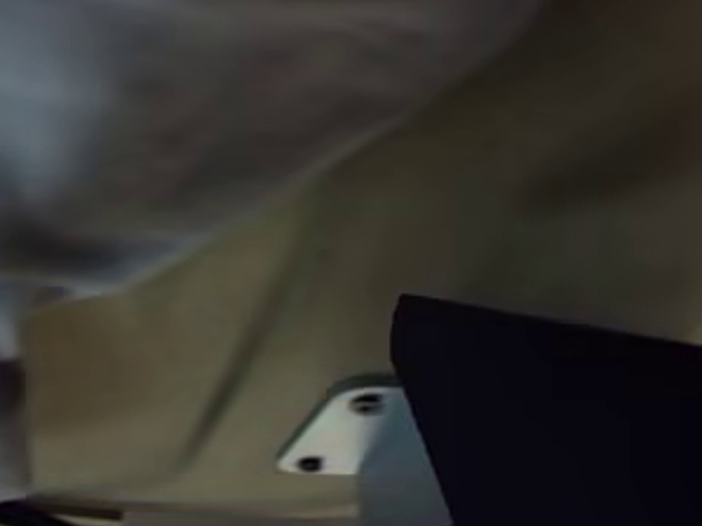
The camera's distance to the point at (254, 163) comes out to 10.3 centimetres.
Taking depth into account, the point at (224, 186) and the point at (99, 480) are 15.1 centimetres apart.
The estimated depth of the point at (172, 273) from the camera is 13.7 centimetres.
Depth-wise, of the point at (621, 280) and the point at (224, 186), the nearer is the point at (224, 186).
Between the point at (252, 189) and the point at (99, 480), the lens is nearest to the point at (252, 189).
The distance from the camera to the point at (437, 325) is 10.5 centimetres.
